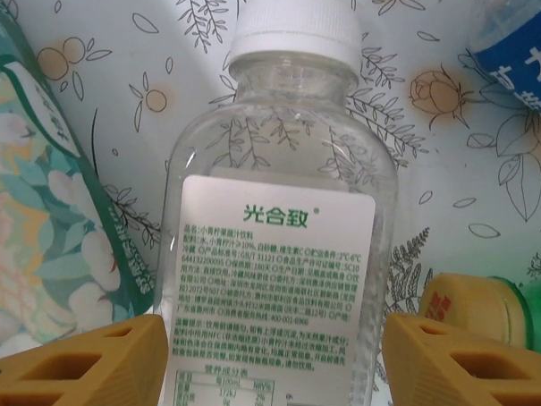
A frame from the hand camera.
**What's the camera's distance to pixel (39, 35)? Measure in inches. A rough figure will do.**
~5 inches

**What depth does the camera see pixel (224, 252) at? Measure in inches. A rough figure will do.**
~4 inches

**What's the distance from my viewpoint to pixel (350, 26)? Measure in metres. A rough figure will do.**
~0.10 metres

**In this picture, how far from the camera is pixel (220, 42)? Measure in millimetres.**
~134 millimetres

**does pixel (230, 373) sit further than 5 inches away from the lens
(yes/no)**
no

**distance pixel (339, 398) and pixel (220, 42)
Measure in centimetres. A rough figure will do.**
~13 centimetres

